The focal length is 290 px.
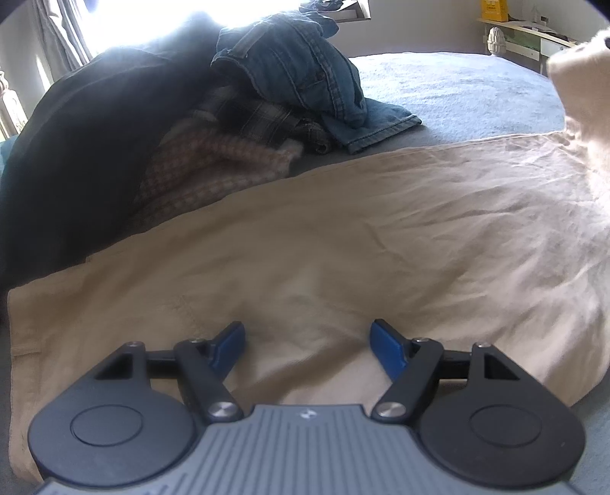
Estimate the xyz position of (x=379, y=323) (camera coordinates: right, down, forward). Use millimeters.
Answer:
(36, 32, 129)

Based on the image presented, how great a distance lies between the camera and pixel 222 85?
0.247 metres

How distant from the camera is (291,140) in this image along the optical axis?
10.76 inches

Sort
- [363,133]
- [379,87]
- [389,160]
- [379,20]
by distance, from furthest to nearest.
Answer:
[379,20], [379,87], [363,133], [389,160]

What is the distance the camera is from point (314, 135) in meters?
0.284

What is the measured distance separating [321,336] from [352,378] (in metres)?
0.028

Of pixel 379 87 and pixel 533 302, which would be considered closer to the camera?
pixel 533 302

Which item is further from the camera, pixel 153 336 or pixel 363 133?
pixel 363 133

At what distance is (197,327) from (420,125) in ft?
1.070

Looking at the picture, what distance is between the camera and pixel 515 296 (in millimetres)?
125

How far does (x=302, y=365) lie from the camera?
0.132 metres

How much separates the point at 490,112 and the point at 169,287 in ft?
1.518

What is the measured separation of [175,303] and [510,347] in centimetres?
20.1

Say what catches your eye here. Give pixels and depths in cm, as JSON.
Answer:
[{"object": "beige trousers", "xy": [343, 236], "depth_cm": 18.7}, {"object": "dark garment", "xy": [84, 152], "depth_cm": 19.1}, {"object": "bed", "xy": [450, 91], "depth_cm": 38.5}]

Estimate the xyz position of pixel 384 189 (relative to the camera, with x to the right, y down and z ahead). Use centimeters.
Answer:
(6.2, -5.3, 21.0)

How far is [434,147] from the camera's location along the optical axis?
0.242 meters

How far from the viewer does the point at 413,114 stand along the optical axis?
0.302 m

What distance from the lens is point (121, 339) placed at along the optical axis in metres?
0.162
